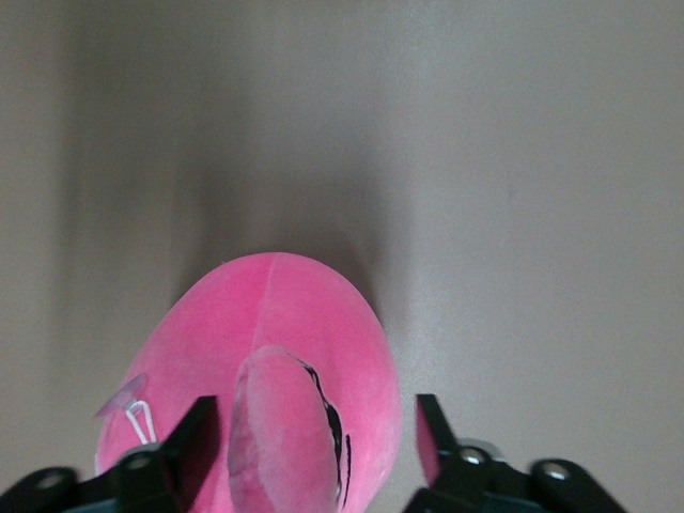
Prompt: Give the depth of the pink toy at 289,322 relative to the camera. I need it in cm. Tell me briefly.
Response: Looks like 17.8 cm.

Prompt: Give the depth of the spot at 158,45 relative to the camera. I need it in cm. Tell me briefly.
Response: Looks like 30.7 cm.

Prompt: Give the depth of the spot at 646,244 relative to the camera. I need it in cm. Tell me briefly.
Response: Looks like 28.7 cm.

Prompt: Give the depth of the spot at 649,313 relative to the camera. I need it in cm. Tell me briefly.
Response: Looks like 28.5 cm.

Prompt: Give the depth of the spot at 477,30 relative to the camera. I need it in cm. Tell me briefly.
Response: Looks like 29.8 cm.

